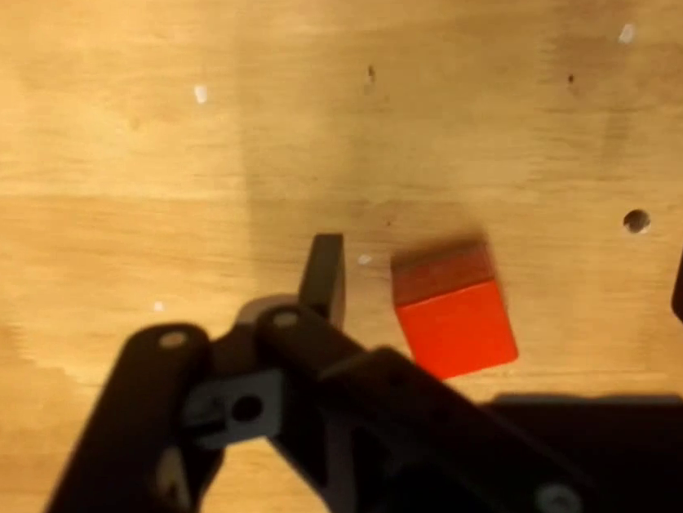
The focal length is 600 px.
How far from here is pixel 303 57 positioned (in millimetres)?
199

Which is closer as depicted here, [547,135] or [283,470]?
[547,135]

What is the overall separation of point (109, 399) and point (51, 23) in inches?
6.08

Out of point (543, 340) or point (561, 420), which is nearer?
point (561, 420)

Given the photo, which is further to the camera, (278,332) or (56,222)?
(56,222)

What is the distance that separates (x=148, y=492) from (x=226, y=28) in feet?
0.52

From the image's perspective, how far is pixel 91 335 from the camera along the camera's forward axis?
243 millimetres

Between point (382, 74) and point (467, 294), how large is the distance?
0.260ft

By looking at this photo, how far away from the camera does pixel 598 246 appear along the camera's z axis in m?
0.22

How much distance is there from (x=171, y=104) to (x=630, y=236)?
17.1 centimetres

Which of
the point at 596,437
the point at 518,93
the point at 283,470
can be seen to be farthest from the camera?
the point at 283,470

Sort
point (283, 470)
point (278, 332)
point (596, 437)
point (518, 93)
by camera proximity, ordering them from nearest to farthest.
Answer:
point (596, 437) → point (278, 332) → point (518, 93) → point (283, 470)

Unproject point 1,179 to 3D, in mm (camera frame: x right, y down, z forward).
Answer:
(-119, -27, 221)

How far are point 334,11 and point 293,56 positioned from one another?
0.02 meters

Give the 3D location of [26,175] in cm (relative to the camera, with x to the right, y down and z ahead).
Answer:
(-11.0, -2.9, 21.9)

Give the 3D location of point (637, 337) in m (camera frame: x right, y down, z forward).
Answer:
(0.118, 0.032, 0.230)

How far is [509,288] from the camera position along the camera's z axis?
226 millimetres

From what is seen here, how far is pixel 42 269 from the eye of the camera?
0.764 ft

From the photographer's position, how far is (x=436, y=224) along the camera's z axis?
217mm

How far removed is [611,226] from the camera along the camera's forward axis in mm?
215

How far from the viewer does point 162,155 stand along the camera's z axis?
0.701ft

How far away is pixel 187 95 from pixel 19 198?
0.07 metres

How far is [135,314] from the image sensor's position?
0.24 metres
